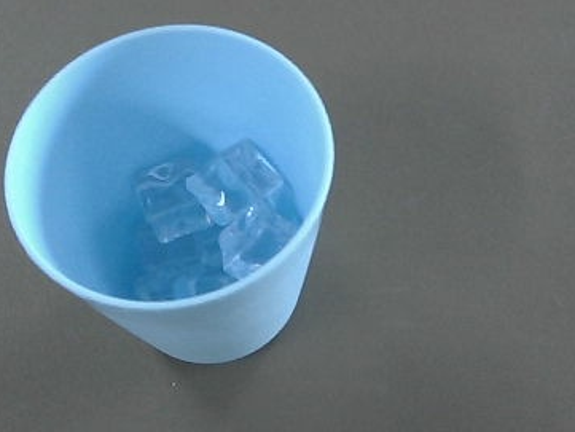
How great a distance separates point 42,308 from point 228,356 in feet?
0.23

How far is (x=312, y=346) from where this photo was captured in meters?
0.24

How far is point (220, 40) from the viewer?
18.1 centimetres

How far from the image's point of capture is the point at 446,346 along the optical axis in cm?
23.4

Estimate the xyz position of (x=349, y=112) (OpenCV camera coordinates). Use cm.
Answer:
(2.3, -3.9, 27.6)

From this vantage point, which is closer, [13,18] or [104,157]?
[104,157]

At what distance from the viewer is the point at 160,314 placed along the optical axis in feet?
0.55

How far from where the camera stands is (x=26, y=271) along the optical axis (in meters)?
0.25

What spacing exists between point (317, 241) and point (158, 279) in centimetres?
5.6

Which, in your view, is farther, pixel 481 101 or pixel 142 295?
pixel 481 101

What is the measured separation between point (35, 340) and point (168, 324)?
86mm

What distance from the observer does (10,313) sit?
24.6 cm

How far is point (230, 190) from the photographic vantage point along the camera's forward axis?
0.21 m

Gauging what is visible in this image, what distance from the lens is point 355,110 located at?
0.28 meters

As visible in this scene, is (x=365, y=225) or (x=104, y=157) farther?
(x=365, y=225)

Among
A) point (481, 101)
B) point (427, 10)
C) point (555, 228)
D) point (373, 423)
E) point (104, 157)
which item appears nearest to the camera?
point (104, 157)

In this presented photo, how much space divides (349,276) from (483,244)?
4.6 centimetres

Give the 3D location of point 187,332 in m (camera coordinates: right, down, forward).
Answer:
(-0.025, 0.029, 0.185)

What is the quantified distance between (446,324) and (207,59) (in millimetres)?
114

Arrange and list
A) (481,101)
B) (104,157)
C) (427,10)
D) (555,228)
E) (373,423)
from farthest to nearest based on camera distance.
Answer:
1. (427,10)
2. (481,101)
3. (555,228)
4. (373,423)
5. (104,157)

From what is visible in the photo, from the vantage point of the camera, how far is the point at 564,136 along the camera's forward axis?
0.875 ft

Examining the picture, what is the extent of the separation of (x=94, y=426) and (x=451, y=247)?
0.13m

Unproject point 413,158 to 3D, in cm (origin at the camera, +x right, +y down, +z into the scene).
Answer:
(4.5, -2.1, 26.6)
